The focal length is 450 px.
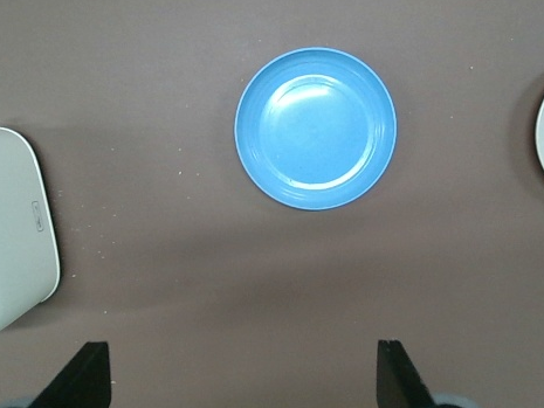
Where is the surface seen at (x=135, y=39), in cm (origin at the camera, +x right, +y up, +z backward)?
(-17.0, 20.5, -55.3)

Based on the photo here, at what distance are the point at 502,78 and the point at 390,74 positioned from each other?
0.144 meters

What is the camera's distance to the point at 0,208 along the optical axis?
478 mm

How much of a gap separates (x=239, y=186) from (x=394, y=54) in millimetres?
258

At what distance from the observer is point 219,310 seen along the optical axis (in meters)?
0.613

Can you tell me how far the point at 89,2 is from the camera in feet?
1.787

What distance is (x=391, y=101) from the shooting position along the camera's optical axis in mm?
541

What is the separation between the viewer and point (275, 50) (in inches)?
21.90

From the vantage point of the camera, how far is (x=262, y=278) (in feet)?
1.987

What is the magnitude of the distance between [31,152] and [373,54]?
17.45 inches

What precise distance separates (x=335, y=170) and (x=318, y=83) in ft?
0.361

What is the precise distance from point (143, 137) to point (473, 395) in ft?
1.859

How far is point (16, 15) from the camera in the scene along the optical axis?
547 millimetres

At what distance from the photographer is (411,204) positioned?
590 mm

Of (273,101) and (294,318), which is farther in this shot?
(294,318)

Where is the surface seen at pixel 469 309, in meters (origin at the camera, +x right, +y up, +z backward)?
(0.266, -0.141, -0.614)

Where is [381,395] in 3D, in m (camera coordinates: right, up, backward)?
(0.035, -0.061, -0.147)

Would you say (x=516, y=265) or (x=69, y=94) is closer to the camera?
(x=69, y=94)

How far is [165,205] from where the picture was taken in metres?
0.588

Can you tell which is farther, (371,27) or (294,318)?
(294,318)

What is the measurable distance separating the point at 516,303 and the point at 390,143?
28.4 centimetres
